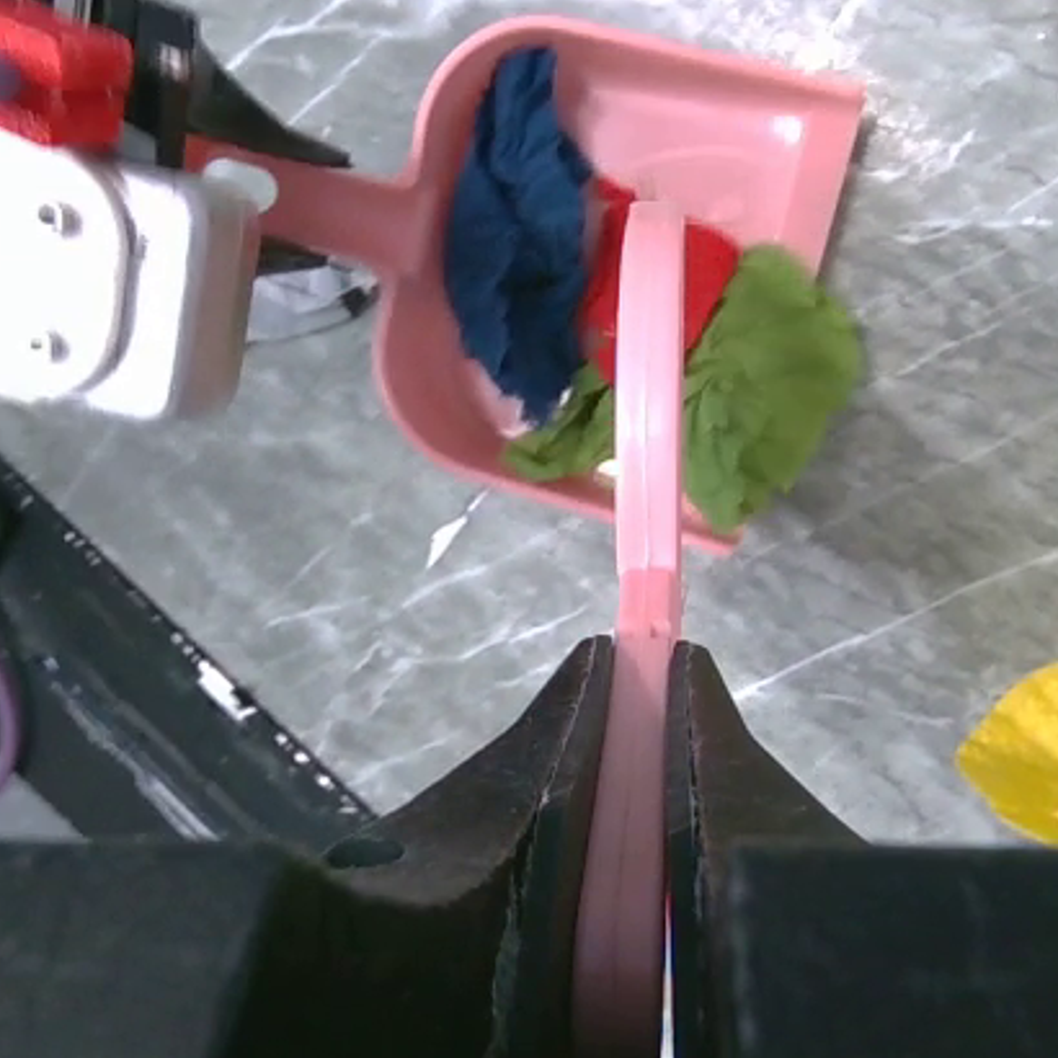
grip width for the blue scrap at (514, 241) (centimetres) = 4.4
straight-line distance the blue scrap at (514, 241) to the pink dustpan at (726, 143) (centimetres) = 7.3
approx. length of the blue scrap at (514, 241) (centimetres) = 10.3
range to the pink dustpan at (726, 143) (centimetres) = 31.6
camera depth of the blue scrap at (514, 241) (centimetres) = 30.8
